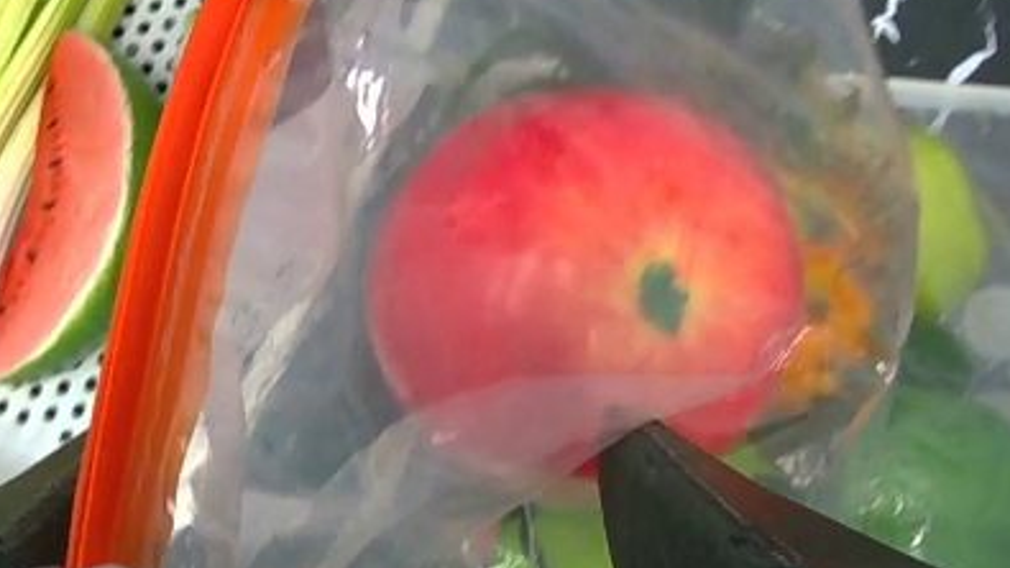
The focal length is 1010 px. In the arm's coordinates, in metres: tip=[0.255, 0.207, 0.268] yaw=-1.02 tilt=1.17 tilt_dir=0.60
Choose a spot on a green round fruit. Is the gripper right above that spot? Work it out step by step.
Green round fruit: at (949, 213)
Where the gripper would land: (463, 538)
Offset right in the picture ≈ 0.170 m
Offset up in the picture ≈ 0.100 m
Picture right, in the arm's axes = (cos(yaw), sin(yaw)) = (cos(-1.02), sin(-1.02)) = (0.523, -0.852)
Picture up, in the arm's axes = (-sin(yaw), cos(yaw)) = (0.852, 0.523)
Move = offset right × picture right + offset up × picture up = 0.170 × (0.523, -0.852) + 0.100 × (0.852, 0.523) = (0.174, -0.093) m
New position = tip + move = (0.255, 0.207) + (0.174, -0.093) = (0.429, 0.114) m
Distance to move = √(0.174² + (-0.093)²) = 0.197 m
Lined up (within 0.02 m)? 0.197 ≥ 0.02, so no
